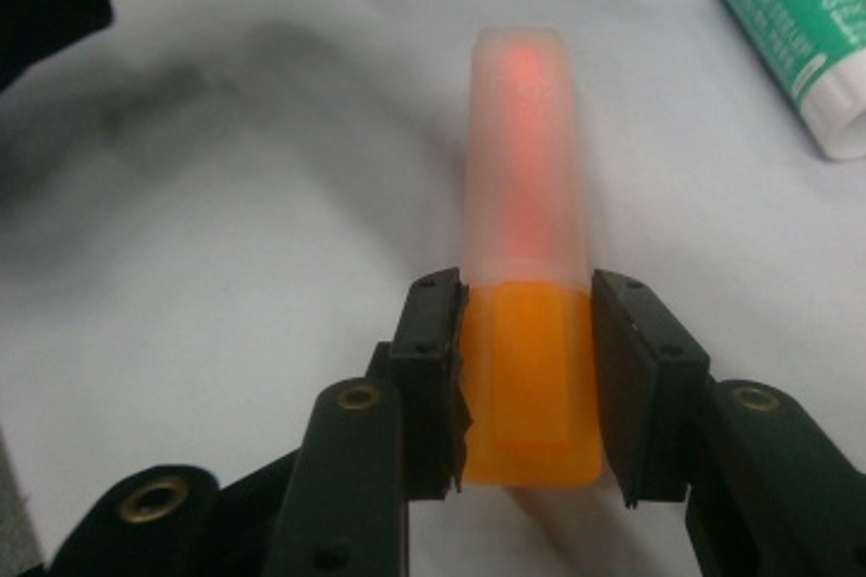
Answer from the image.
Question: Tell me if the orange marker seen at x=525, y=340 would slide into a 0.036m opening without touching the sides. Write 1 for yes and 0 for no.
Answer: 1

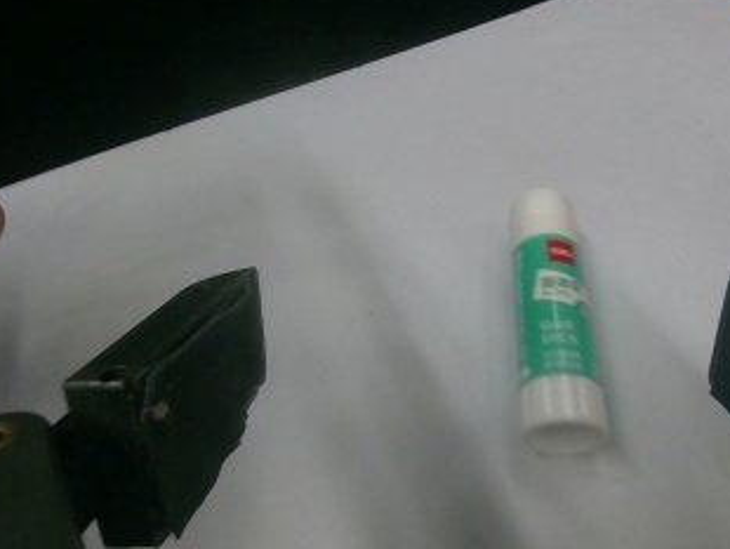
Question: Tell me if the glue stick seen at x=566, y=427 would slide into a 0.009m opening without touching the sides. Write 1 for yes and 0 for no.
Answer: 0

